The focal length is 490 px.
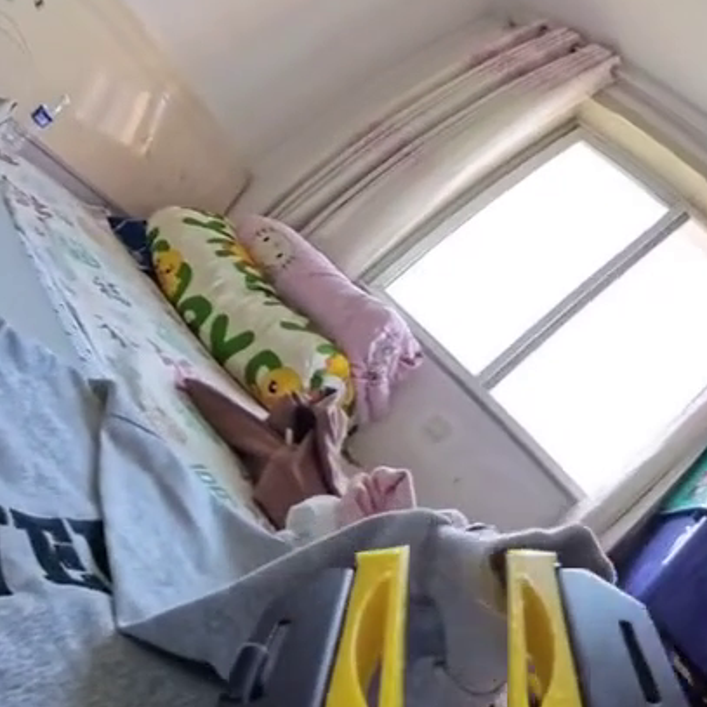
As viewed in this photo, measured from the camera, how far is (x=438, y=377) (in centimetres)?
198.5

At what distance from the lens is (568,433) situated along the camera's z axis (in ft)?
6.30

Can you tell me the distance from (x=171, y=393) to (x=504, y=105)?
2.15 metres

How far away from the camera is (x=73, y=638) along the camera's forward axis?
22.1cm

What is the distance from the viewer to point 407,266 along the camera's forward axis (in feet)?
7.99

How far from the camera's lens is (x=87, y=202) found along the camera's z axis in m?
1.82

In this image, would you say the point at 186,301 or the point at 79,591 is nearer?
the point at 79,591

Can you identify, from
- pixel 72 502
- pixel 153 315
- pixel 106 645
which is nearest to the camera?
pixel 106 645

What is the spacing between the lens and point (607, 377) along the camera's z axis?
196.1cm

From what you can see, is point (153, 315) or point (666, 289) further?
point (666, 289)

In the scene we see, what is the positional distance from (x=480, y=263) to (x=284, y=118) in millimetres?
1245

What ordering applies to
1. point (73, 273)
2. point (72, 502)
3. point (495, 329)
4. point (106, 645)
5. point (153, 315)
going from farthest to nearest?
point (495, 329), point (153, 315), point (73, 273), point (72, 502), point (106, 645)

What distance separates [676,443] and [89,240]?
198.6cm

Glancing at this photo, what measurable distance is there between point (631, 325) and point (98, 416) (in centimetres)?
214.1

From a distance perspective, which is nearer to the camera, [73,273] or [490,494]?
[73,273]

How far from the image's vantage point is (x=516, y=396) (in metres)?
2.05

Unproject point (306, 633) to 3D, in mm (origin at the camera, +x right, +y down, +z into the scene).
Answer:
(-11, 52, 83)

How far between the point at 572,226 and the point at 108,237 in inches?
77.66

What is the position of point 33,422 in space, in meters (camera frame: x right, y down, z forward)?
(-0.296, 0.038, 0.412)

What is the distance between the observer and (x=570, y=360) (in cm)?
203.9

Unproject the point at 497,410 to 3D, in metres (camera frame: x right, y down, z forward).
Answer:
(0.574, 0.215, 1.904)

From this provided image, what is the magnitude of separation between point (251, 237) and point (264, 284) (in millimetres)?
277

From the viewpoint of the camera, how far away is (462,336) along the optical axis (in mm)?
2238
